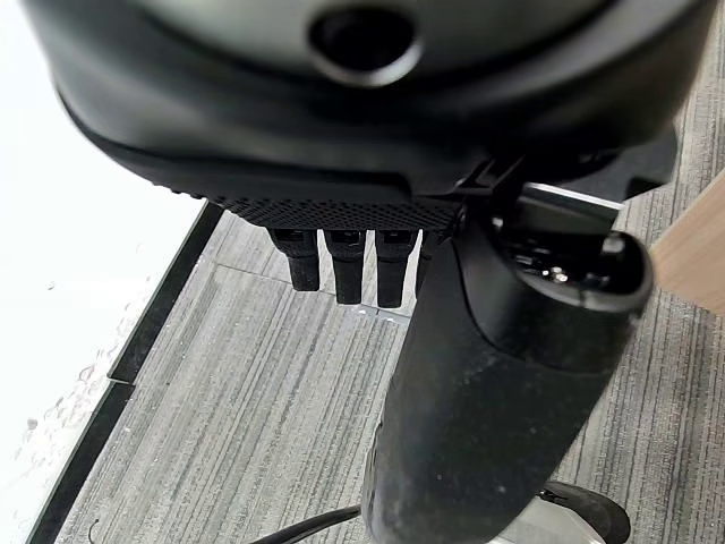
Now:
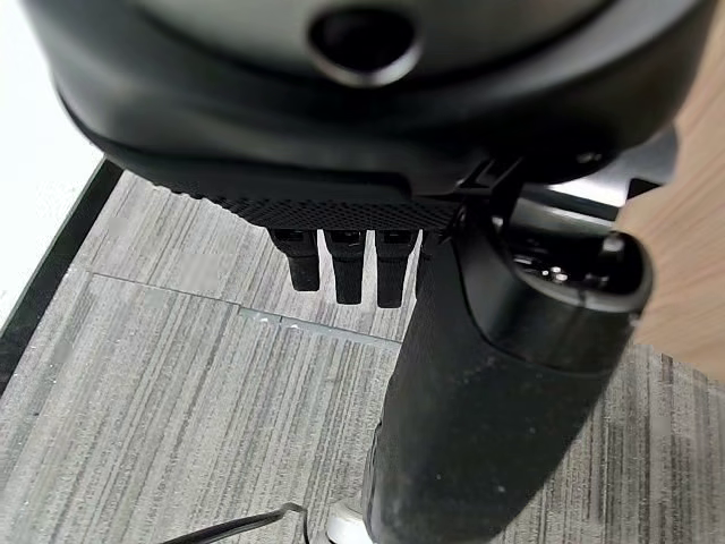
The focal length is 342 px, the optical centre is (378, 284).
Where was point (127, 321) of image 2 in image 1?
[244, 307]
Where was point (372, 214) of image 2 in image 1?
on the gripper
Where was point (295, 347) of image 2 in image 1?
[390, 340]
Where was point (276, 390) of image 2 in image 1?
[371, 380]
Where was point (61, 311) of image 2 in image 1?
[191, 296]
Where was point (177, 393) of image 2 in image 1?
[283, 375]
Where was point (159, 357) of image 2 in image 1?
[269, 341]
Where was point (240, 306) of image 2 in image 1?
hidden
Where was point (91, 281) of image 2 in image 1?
[215, 271]
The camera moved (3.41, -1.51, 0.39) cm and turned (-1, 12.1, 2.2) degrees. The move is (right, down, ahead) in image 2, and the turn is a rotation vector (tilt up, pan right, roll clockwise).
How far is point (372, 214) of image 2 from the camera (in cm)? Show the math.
In image 1: it moves with the camera, so can't triangulate
Estimated depth ≈ 8.3 cm
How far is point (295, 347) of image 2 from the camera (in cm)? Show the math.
In image 1: (390, 340)
Lens distortion: small
With the camera's turn undone = (390, 340) rotated by (1, -12.1, -2.2) degrees = (319, 336)
Parallax in x = 319 - 295 = 24 px
Pixels from centre = 319 - 378 = -59 px
Depth = (focal length · move right - pixels from centre · move ahead) / parallax = (342 · 3.41 - (-59) · 0.39) / 24 = (1166.22 - (-23.01)) / 24 = 1189.23 / 24 = 49.6 cm
